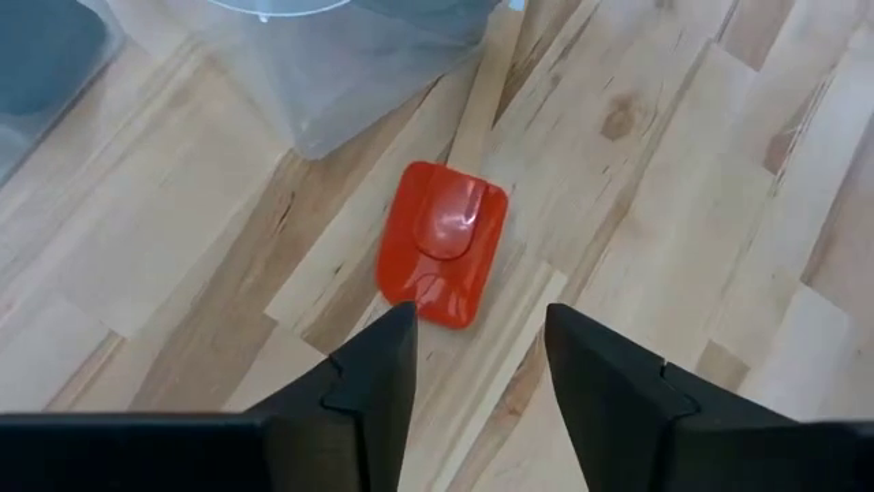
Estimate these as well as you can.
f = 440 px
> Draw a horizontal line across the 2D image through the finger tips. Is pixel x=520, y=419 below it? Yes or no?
Yes.
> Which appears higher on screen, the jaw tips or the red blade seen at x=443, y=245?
The red blade seen at x=443, y=245.
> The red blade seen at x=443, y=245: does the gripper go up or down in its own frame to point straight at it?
Down.
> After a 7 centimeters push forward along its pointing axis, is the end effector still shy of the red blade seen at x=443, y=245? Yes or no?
Yes.
